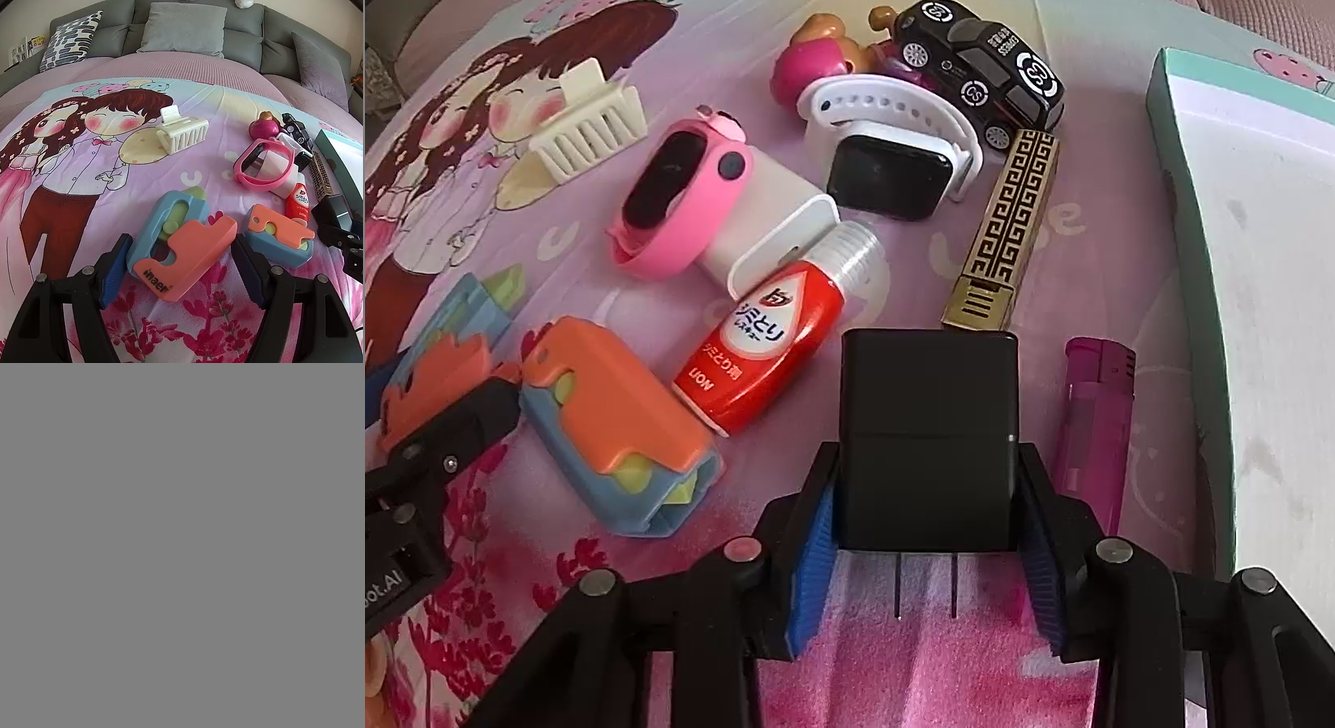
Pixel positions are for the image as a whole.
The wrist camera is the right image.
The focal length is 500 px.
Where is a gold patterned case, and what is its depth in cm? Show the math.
Position in the image: (1006, 233)
Edges: (981, 223), (1033, 240)
Span in pixels = sqrt((1033 - 981)**2 + (240 - 223)**2) = 55 px
True span ~ 1.6 cm
Depth = focal length * true span / span in pixels = 500 * 1.6 / 55 = 14.5 cm
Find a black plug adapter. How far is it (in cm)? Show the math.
Position in the image: (927, 444)
Edges: (926, 554), (930, 330)
Span in pixels = sqrt((930 - 926)**2 + (554 - 330)**2) = 224 px
True span ~ 5.0 cm
Depth = focal length * true span / span in pixels = 500 * 5.0 / 224 = 11.2 cm
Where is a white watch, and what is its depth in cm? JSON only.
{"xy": [889, 151], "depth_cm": 14.3}
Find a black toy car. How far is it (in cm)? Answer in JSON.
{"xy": [983, 70], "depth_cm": 15.8}
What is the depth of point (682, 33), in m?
0.231
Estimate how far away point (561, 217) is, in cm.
17.2
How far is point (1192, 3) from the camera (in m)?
0.329
